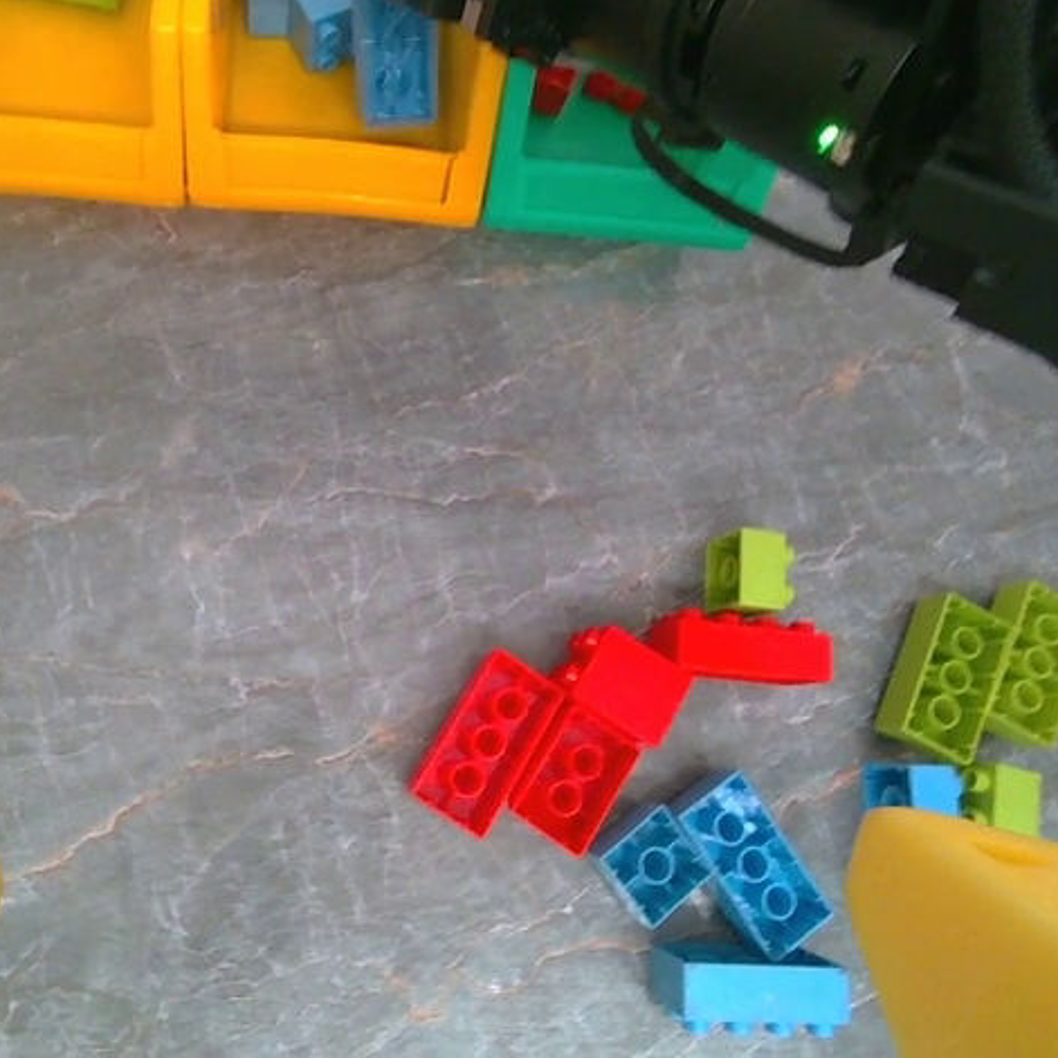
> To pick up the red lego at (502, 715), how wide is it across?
From the image, the width of the red lego at (502, 715) is estimated at 3 centimetres.
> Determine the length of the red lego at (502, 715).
The estimated length of the red lego at (502, 715) is 6 centimetres.
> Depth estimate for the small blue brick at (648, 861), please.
The small blue brick at (648, 861) has a depth from the camera of 34 centimetres.
